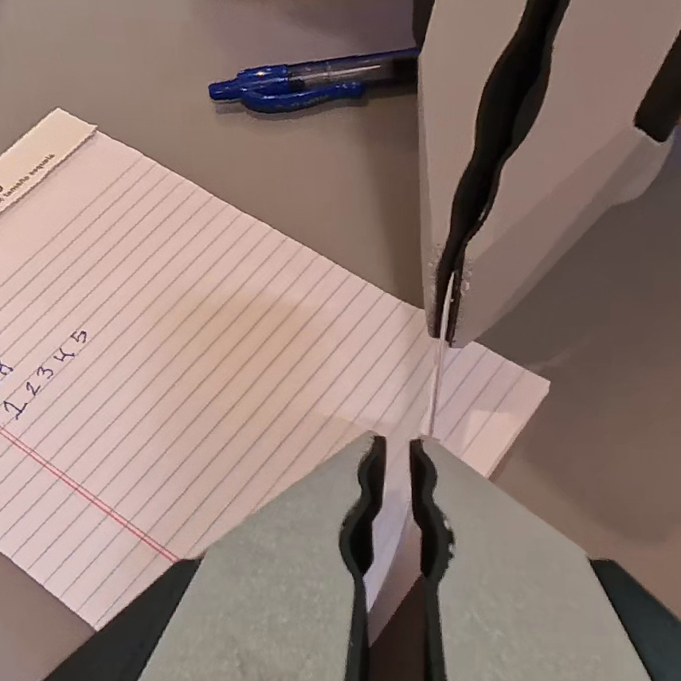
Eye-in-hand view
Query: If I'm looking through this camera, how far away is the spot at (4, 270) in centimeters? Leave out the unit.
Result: 23.4
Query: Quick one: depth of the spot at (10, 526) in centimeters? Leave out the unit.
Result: 18.0
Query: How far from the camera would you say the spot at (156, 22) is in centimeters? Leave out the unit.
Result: 30.0
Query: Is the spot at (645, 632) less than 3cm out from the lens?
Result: no
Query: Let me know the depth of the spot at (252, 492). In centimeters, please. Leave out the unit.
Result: 17.7
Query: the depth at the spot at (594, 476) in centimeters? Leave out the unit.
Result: 16.9
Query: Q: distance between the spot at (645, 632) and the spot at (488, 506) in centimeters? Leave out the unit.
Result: 3.3
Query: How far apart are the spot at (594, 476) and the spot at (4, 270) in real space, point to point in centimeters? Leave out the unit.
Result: 19.9
